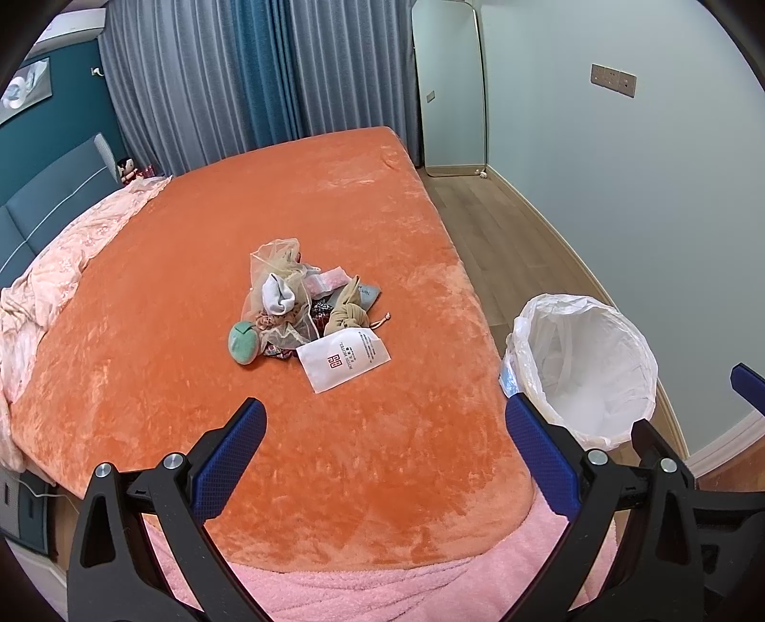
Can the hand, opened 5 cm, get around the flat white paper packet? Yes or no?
no
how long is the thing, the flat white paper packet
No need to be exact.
~11 cm
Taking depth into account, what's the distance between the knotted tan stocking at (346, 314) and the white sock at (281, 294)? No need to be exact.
~10 cm
